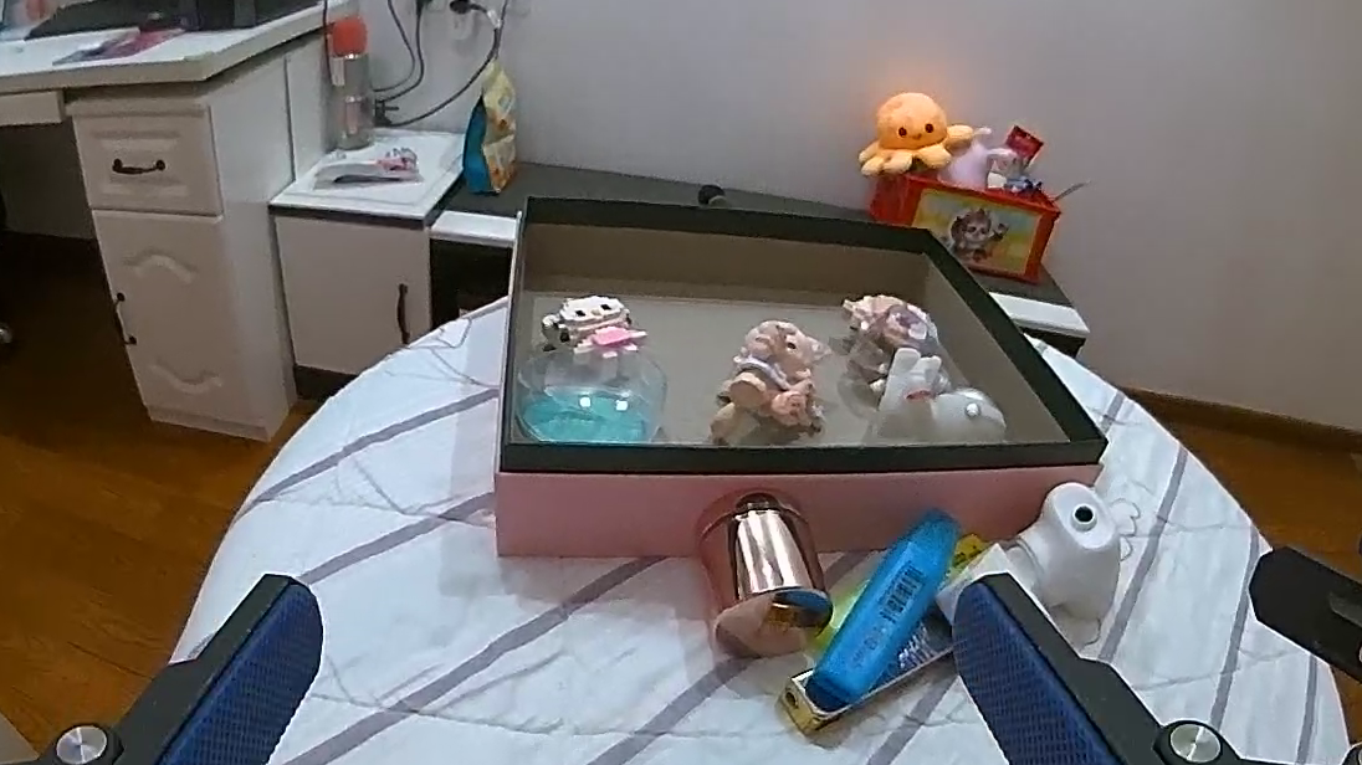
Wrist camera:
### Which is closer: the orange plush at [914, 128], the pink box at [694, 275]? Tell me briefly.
The pink box, I think.

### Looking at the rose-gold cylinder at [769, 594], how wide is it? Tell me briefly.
About 1.6 in across.

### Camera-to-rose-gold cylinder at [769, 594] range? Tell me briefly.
Close to 10.1 in.

